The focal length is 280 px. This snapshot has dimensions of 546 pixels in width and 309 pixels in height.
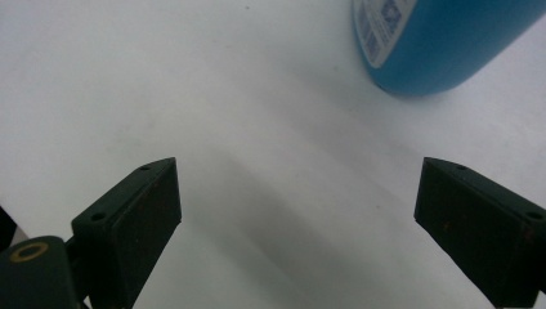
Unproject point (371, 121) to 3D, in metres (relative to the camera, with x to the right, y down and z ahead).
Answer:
(0.048, -0.016, 0.134)

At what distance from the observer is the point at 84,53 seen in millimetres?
161

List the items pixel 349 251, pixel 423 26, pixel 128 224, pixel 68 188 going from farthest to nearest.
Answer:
pixel 68 188 > pixel 349 251 > pixel 423 26 > pixel 128 224

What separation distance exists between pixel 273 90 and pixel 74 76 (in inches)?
4.56

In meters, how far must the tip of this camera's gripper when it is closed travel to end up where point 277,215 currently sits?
0.03

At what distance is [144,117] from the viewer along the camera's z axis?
5.84 inches

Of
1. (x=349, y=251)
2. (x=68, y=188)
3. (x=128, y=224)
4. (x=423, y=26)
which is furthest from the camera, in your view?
(x=68, y=188)

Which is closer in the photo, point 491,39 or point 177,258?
point 491,39

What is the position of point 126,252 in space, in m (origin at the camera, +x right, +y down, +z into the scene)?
(-0.034, 0.023, 0.064)

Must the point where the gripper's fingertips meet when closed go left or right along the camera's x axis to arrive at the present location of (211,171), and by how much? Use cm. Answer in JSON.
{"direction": "left", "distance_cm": 3.9}

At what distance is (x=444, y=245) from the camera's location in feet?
0.27

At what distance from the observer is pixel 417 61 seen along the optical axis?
3.95 inches

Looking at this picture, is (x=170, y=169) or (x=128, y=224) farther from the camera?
(x=170, y=169)

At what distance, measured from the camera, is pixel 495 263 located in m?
0.07

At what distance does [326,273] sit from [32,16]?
225mm

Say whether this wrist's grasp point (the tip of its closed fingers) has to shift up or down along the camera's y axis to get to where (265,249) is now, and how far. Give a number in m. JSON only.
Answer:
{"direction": "down", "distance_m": 0.035}

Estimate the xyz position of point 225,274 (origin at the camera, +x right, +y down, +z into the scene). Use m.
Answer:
(-0.021, 0.055, 0.127)

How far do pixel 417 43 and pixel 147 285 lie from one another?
0.15 m

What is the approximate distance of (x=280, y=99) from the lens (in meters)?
0.14

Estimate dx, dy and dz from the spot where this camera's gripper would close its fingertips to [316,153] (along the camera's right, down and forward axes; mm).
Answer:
(12, -9, 21)

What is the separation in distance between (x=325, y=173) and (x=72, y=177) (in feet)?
0.43

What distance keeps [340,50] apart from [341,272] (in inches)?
4.21

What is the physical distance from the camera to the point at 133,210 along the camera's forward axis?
0.07 meters

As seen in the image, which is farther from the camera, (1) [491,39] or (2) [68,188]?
(2) [68,188]

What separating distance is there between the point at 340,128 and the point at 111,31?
5.62 inches

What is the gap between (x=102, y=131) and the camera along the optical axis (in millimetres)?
150

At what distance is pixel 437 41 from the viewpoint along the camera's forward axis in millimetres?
89
